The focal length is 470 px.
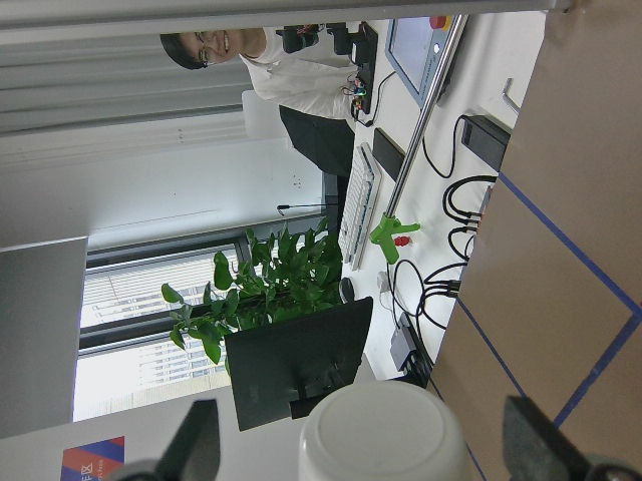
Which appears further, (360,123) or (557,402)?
(360,123)

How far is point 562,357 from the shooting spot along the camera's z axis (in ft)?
1.80

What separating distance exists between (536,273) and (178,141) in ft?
11.08

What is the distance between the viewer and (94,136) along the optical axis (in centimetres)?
335.6

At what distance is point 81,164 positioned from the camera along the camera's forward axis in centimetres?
345.4

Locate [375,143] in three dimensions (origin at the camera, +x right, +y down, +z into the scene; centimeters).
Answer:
(13.0, -23.9, 115.2)

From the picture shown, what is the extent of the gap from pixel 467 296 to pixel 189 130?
3.19 meters

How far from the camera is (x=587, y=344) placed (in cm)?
50.5

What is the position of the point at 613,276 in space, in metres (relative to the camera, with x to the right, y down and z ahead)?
(0.285, 0.035, 0.457)

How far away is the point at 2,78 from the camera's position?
3.01 m

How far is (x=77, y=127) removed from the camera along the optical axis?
10.819ft

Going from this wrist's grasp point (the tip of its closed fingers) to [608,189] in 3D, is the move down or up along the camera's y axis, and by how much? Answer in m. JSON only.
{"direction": "up", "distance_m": 0.106}

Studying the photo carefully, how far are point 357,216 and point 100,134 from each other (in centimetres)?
275.0

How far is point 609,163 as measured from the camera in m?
0.44

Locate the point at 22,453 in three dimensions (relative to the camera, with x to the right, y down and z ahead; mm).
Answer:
(-1504, 1067, 2315)

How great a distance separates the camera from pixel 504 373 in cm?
66.7

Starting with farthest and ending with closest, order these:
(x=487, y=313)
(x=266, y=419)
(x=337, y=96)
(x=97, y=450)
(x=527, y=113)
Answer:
1. (x=97, y=450)
2. (x=337, y=96)
3. (x=266, y=419)
4. (x=487, y=313)
5. (x=527, y=113)

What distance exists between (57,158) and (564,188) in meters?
3.65

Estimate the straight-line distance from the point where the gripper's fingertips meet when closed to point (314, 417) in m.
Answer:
0.02

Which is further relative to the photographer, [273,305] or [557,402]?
[273,305]

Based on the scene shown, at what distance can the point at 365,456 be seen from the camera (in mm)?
151

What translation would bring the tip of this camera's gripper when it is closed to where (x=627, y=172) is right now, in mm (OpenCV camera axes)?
(265, -119, 262)

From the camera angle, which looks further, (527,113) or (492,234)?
(492,234)

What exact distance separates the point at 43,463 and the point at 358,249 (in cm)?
202.7

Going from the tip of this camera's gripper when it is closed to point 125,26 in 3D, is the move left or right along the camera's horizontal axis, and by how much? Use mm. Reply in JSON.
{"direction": "left", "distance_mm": 155}

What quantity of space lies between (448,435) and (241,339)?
0.81 m

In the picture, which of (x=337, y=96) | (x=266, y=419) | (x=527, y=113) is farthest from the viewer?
(x=337, y=96)
